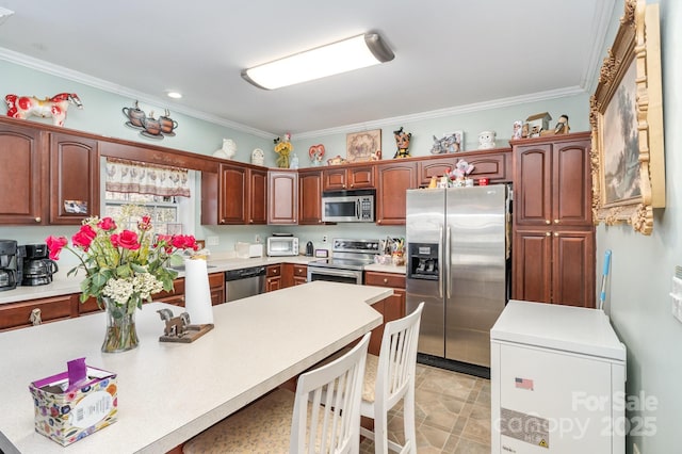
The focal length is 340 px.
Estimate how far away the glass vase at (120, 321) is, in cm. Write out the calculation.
Edge pixels: (110, 298), (110, 353)
Physical size ≈ 20.7 cm
Apparent size = 353 − 298 = 55 px
Distance = focal length × physical size ÷ apparent size = 340 × 20.7 ÷ 55 = 128.0 cm
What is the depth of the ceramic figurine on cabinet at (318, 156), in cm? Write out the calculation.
Edge pixels: (317, 144), (317, 166)
Physical size ≈ 30.8 cm
Apparent size = 166 − 144 = 22 px
Distance = focal length × physical size ÷ apparent size = 340 × 30.8 ÷ 22 = 476.0 cm
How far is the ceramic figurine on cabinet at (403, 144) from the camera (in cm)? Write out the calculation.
Edge pixels: (401, 126), (402, 158)
Physical size ≈ 37.9 cm
Apparent size = √((402 − 401)² + (158 − 126)²) = 32 px
Distance = focal length × physical size ÷ apparent size = 340 × 37.9 ÷ 32 = 402.7 cm
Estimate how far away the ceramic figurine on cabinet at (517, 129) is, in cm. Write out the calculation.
Edge pixels: (518, 120), (517, 139)
Physical size ≈ 18.4 cm
Apparent size = √((518 − 517)² + (139 − 120)²) = 19 px
Distance = focal length × physical size ÷ apparent size = 340 × 18.4 ÷ 19 = 329.3 cm
